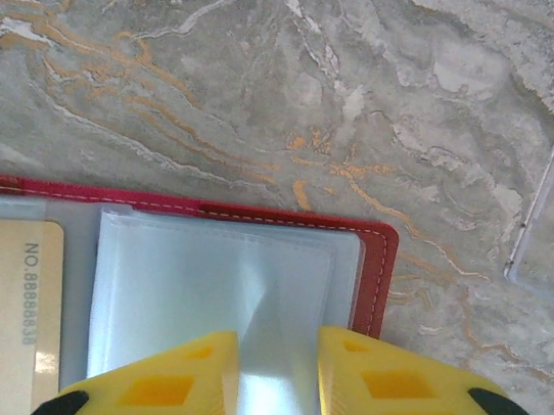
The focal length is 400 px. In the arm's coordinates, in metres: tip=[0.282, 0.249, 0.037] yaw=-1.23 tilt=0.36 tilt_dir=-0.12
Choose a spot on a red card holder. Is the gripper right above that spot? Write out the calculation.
Red card holder: at (378, 237)
Going straight down, the gripper lands at: (271, 330)
Gap right in the picture: about 0.035 m
Gap up in the picture: about 0.020 m
Picture right, in the arm's axes = (cos(yaw), sin(yaw)) = (cos(-1.23), sin(-1.23)) = (0.334, -0.942)
Picture up, in the arm's axes = (-sin(yaw), cos(yaw)) = (0.942, 0.334)
Move = gap right * picture right + gap up * picture up = 0.035 * (0.334, -0.942) + 0.020 * (0.942, 0.334) = (0.031, -0.026) m
Target = tip + move = (0.282, 0.249) + (0.031, -0.026) = (0.313, 0.223) m
Distance to move = sqrt(0.031^2 + (-0.026)^2) = 0.040 m
Lined up (within 0.02 m)? 0.040 >= 0.02, so no
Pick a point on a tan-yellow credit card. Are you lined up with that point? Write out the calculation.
Tan-yellow credit card: at (3, 263)
Going straight down, the gripper lands at: (271, 330)
Gap right in the picture: about -0.063 m
Gap up in the picture: about 0.021 m
Picture right, in the arm's axes = (cos(yaw), sin(yaw)) = (cos(-1.23), sin(-1.23)) = (0.334, -0.942)
Picture up, in the arm's axes = (-sin(yaw), cos(yaw)) = (0.942, 0.334)
Move = gap right * picture right + gap up * picture up = -0.063 * (0.334, -0.942) + 0.021 * (0.942, 0.334) = (-0.001, 0.066) m
Target = tip + move = (0.282, 0.249) + (-0.001, 0.066) = (0.281, 0.315) m
Distance to move = sqrt((-0.001)^2 + 0.066^2) = 0.066 m
Lined up (within 0.02 m)? 0.066 >= 0.02, so no
